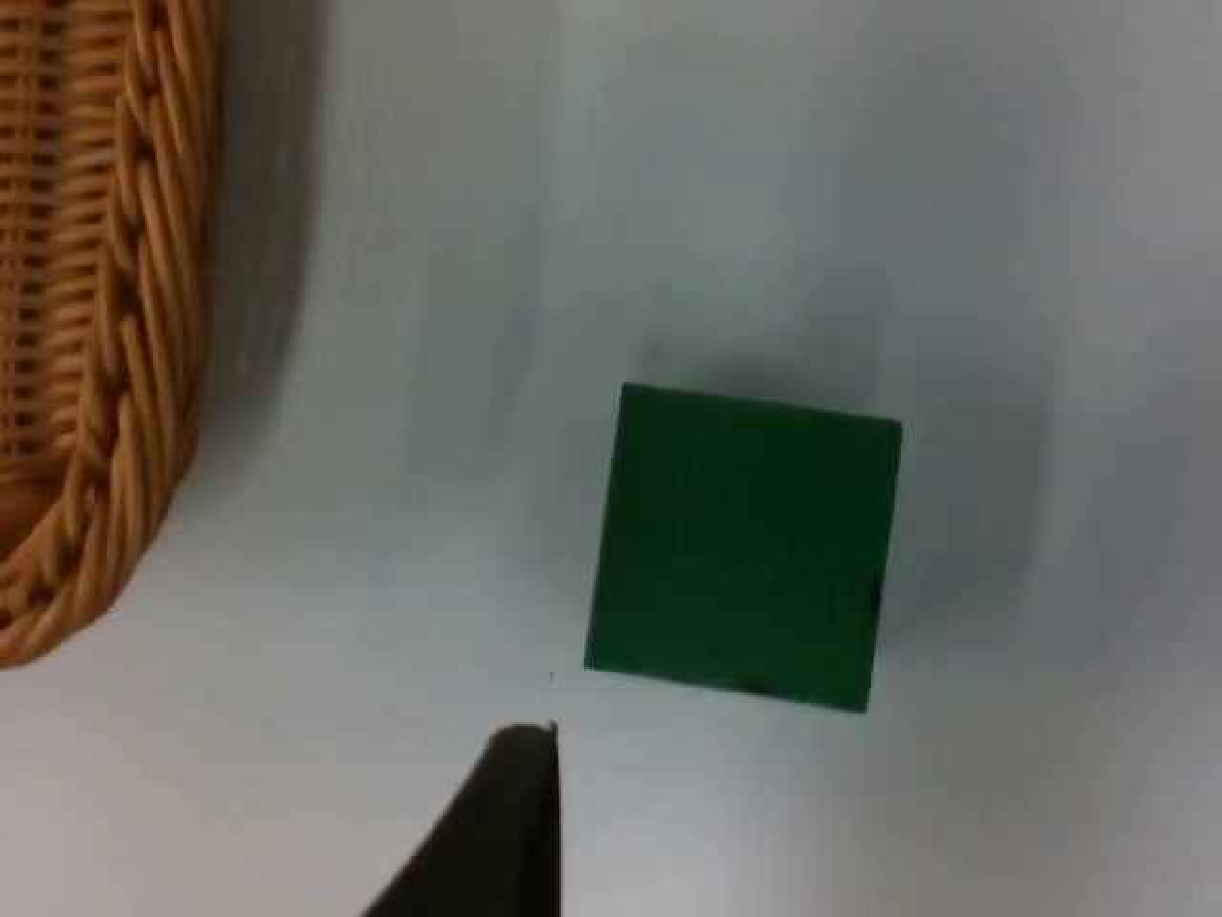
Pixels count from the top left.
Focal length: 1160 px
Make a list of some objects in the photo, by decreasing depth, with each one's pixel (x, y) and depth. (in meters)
- brown wicker basket: [109, 109], 0.249 m
- green cube: [745, 543], 0.198 m

